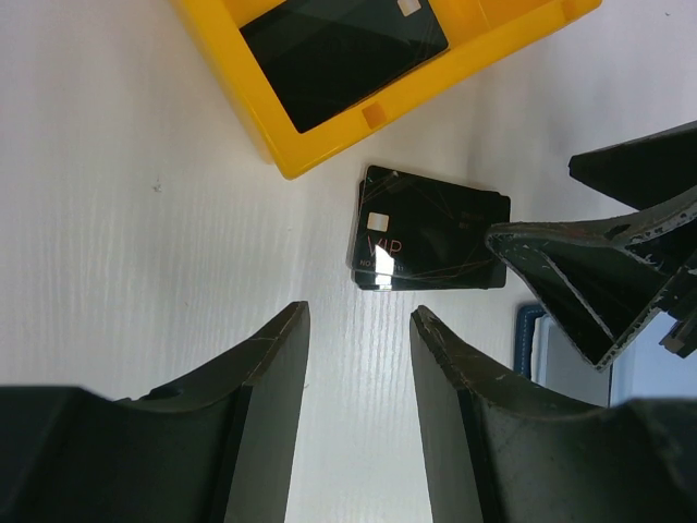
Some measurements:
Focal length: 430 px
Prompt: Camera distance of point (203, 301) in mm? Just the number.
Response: 199

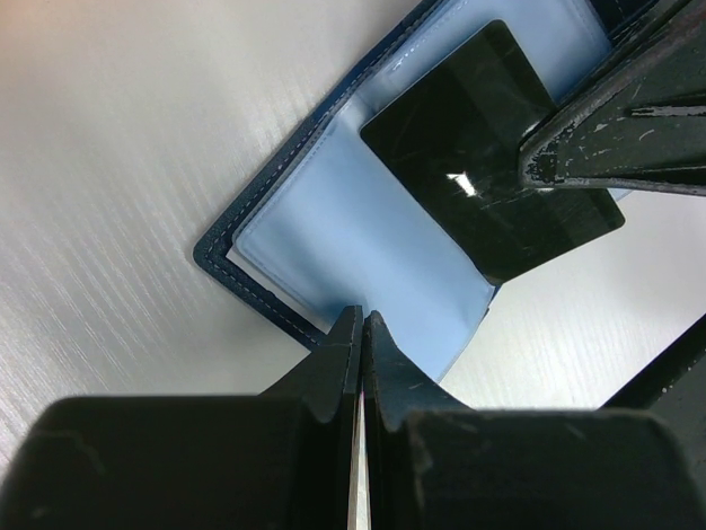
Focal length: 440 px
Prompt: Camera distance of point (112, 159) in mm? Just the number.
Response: 122

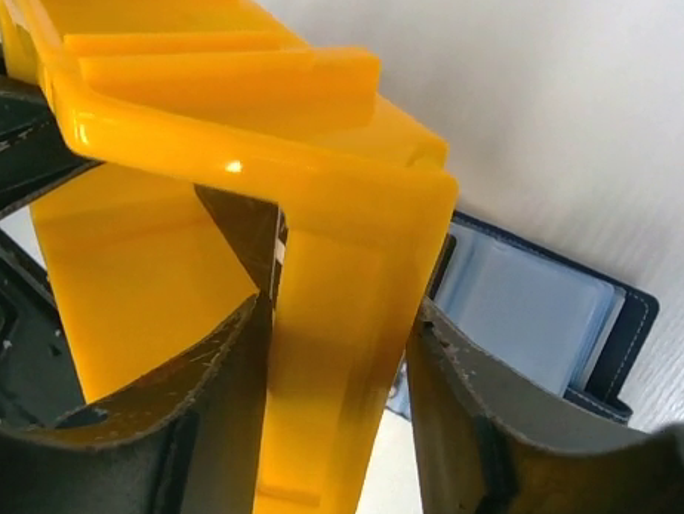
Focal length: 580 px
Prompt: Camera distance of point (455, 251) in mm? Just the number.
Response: 269

